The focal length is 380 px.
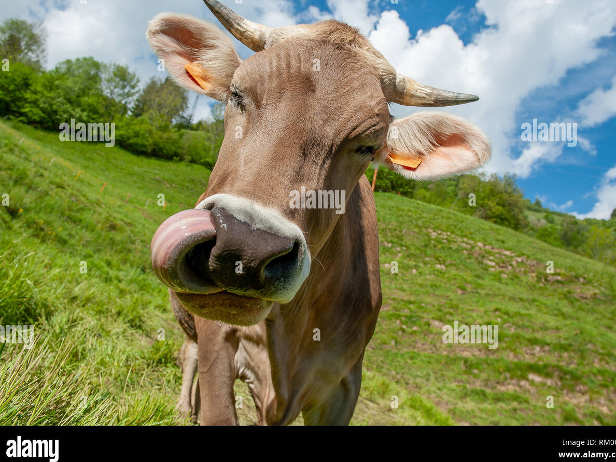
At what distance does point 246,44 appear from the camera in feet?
10.0

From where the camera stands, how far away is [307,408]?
3.96 m

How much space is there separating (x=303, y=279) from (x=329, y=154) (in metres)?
0.82

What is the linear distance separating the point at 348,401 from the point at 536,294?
25.8 meters

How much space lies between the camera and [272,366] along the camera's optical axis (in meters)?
3.04

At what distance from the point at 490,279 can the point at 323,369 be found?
25725 mm

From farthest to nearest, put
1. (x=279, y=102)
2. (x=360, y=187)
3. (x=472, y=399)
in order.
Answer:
(x=472, y=399), (x=360, y=187), (x=279, y=102)

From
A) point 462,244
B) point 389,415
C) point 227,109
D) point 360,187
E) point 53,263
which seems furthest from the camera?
point 462,244

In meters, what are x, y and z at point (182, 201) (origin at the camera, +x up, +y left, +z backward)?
(2.29, 9.65, -29.11)

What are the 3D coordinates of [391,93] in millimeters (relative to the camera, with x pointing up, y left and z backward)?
(1140, -688, -3070)

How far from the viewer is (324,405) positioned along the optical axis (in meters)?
4.05

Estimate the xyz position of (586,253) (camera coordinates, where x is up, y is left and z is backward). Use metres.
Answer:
(-3.84, -47.14, -62.50)

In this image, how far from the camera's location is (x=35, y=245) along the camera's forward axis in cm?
625

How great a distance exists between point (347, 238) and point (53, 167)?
47.5 feet

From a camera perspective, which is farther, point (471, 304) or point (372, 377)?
point (471, 304)

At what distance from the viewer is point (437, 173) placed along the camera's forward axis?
10.5 ft

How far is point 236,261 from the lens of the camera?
1509 millimetres

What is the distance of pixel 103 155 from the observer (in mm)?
36102

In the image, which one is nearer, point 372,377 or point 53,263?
point 53,263

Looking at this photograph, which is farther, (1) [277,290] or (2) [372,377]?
(2) [372,377]

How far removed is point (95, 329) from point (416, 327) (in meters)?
14.0

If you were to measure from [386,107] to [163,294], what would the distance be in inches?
311

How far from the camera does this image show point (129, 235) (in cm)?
1144
